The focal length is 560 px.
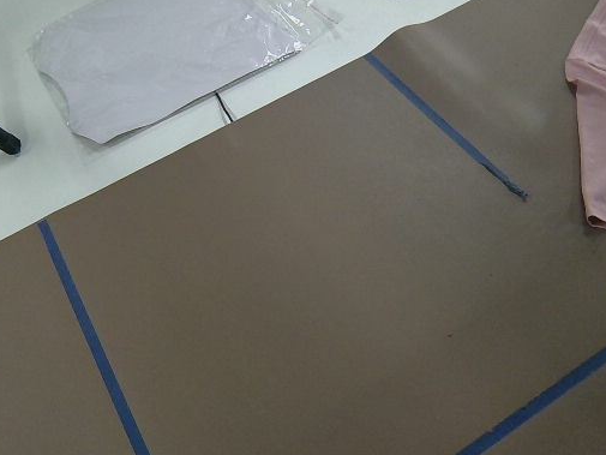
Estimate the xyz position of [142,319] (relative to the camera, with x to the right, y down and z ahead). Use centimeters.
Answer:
(-14.4, 8.3, 49.3)

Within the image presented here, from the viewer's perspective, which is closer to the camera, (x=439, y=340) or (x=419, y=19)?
(x=439, y=340)

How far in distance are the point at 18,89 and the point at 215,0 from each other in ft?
1.084

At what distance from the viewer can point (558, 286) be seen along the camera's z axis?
1.573 ft

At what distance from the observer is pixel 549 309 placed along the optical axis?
46.9 centimetres

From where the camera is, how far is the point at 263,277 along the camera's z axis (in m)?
0.507

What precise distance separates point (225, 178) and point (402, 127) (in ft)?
0.632

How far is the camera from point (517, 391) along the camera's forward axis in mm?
434

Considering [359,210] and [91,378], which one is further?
[359,210]

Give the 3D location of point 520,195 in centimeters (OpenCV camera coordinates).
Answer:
(20.5, -3.0, 53.3)

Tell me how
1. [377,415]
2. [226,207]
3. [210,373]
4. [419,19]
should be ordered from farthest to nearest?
[419,19] → [226,207] → [210,373] → [377,415]

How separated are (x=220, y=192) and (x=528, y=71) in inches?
14.20

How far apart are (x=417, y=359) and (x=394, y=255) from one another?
10.0cm

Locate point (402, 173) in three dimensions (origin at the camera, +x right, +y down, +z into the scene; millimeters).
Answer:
(99, -53, 558)

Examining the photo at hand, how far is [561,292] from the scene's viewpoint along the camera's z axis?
1.563 ft

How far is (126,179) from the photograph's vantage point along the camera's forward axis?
1.915 ft

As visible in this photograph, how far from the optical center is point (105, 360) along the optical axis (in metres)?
0.475

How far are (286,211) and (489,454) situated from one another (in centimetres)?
27.4

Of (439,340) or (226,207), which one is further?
(226,207)

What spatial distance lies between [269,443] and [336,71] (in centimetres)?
41.3

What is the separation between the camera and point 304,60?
81.3 centimetres

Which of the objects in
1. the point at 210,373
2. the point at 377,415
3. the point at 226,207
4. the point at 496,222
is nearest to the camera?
the point at 377,415

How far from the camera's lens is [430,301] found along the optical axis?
1.578 ft
